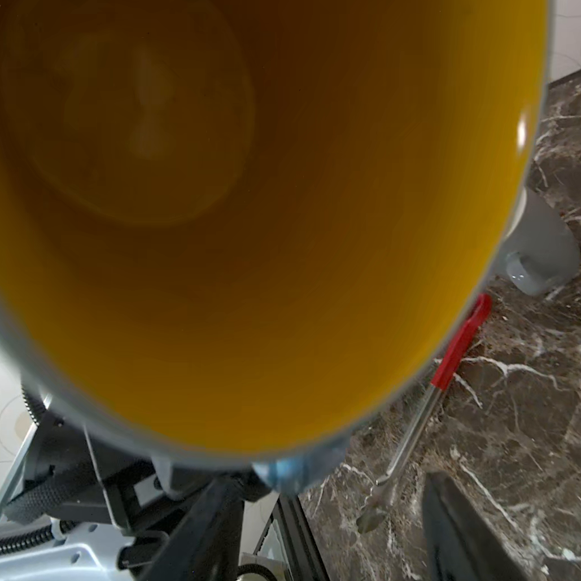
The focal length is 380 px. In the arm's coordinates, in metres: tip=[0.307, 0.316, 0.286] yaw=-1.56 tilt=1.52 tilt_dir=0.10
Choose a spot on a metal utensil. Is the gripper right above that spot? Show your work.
Metal utensil: at (375, 510)
Spot straight below the gripper: right of the image
Error right in the image ≈ -0.293 m
Error up in the image ≈ 0.198 m
Image right, in the arm's axes = (cos(yaw), sin(yaw)) = (cos(-1.56), sin(-1.56)) = (0.011, -1.000)
Image up, in the arm's axes = (-sin(yaw), cos(yaw)) = (1.000, 0.011)
Move = error right × image right + error up × image up = -0.293 × (0.011, -1.000) + 0.198 × (1.000, 0.011) = (0.195, 0.295) m
New position = tip + move = (0.307, 0.316) + (0.195, 0.295) = (0.502, 0.611) m
Length of the move = √(0.195² + 0.295²) = 0.354 m
Lined up (within 0.02 m)? 0.354 ≥ 0.02, so no
